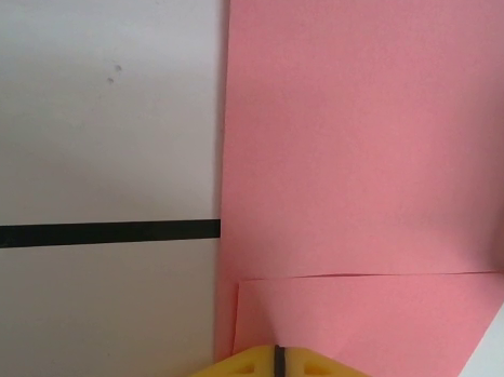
Could you estimate how far the pink paper at pixel (407, 330) is from the fingertips of the gripper?
Answer:
Approximately 3.8 cm
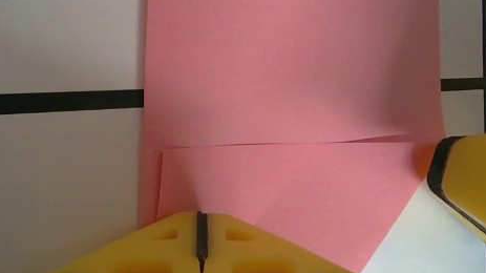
Could you estimate how far the pink paper at pixel (332, 198) is from the fingertips of the gripper?
Answer:
Approximately 4.0 cm
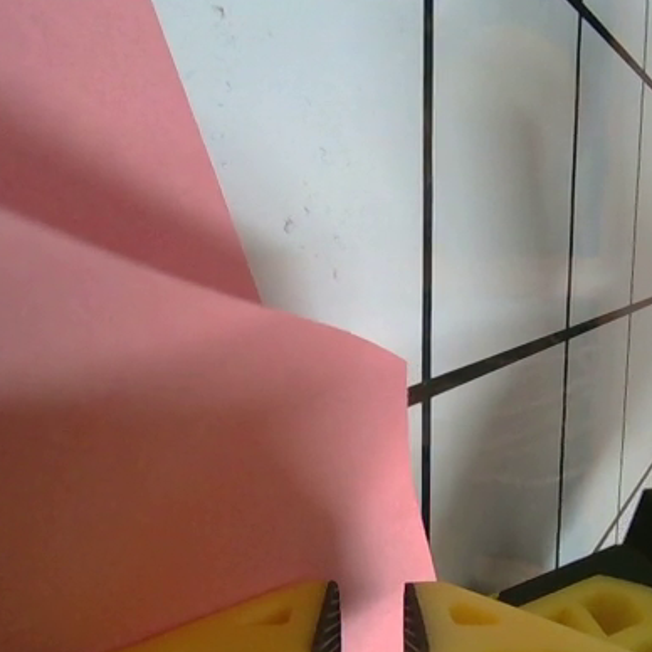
Could you estimate how far the pink paper at pixel (89, 449) is from the fingertips of the gripper?
Answer:
Approximately 5.0 cm
